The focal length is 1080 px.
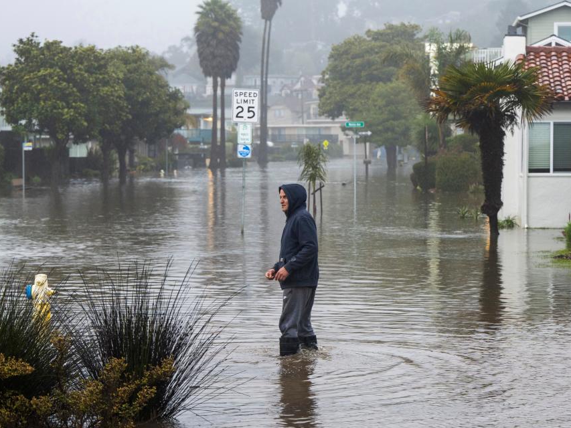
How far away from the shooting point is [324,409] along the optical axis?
8.17 meters

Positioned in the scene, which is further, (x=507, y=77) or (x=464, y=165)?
(x=464, y=165)

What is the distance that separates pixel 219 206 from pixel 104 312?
2845cm

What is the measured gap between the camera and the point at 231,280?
16087 mm

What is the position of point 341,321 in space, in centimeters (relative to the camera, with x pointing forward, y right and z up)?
(1227, 64, -122)

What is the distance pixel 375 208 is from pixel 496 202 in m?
10.6

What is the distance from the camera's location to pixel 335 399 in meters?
8.50

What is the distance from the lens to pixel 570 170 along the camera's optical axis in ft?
82.3

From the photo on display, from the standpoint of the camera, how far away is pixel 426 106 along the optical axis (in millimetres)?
22983

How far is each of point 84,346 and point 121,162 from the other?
182ft

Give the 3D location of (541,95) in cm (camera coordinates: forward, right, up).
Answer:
(2230, 525, 244)

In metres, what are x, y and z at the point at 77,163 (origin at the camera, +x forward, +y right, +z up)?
(68.07, -13.09, 3.18)

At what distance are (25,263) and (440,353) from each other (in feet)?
32.2

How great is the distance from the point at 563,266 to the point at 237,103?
8498 millimetres

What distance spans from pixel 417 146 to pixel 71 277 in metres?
40.1

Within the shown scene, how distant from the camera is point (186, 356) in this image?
8.38 metres

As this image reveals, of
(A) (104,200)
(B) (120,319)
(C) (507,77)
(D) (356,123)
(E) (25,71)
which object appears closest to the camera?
(B) (120,319)

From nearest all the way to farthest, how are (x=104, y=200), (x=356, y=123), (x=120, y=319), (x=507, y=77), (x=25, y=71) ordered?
1. (x=120, y=319)
2. (x=507, y=77)
3. (x=356, y=123)
4. (x=104, y=200)
5. (x=25, y=71)

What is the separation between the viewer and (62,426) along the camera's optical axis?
6.81 m

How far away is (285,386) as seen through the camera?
29.3 feet

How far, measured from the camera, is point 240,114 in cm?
2340

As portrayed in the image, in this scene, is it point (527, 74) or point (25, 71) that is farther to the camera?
point (25, 71)

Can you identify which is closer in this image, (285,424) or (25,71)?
(285,424)
